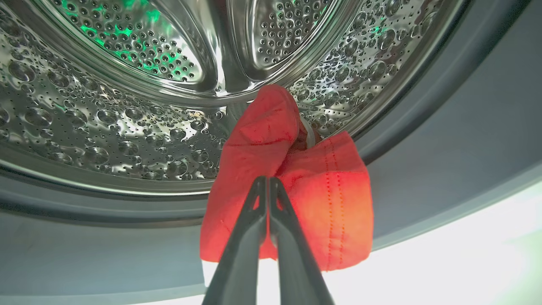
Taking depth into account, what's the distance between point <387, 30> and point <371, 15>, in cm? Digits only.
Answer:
3.5
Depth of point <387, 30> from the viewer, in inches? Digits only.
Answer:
11.2
